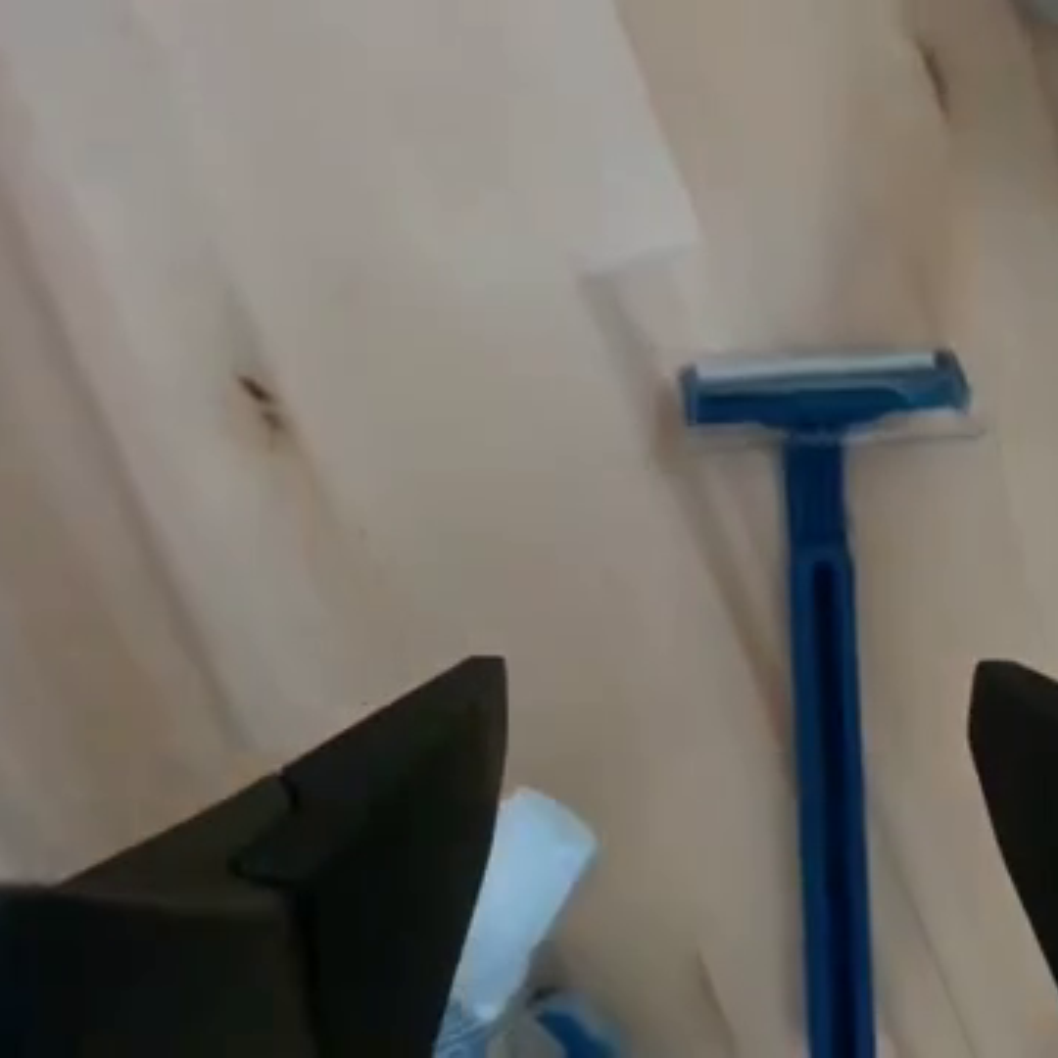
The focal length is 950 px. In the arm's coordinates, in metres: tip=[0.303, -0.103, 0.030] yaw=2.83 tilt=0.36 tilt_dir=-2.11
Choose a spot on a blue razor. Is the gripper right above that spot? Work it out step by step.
Blue razor: at (821, 395)
Where the gripper would land: (693, 647)
Offset right in the picture ~ 0.018 m
Offset up in the picture ~ 0.038 m
Picture right, in the arm's axes = (cos(yaw), sin(yaw)) = (cos(2.83), sin(2.83)) = (-0.952, 0.307)
Picture up, in the arm's axes = (-sin(yaw), cos(yaw)) = (-0.307, -0.952)
Move = offset right * picture right + offset up * picture up = 0.018 * (-0.952, 0.307) + 0.038 * (-0.307, -0.952) = (-0.029, -0.031) m
New position = tip + move = (0.303, -0.103) + (-0.029, -0.031) = (0.274, -0.134) m
Distance to move = sqrt((-0.029)**2 + (-0.031)**2) = 0.042 m
Lined up (within 0.02 m)? 0.042 >= 0.02, so no
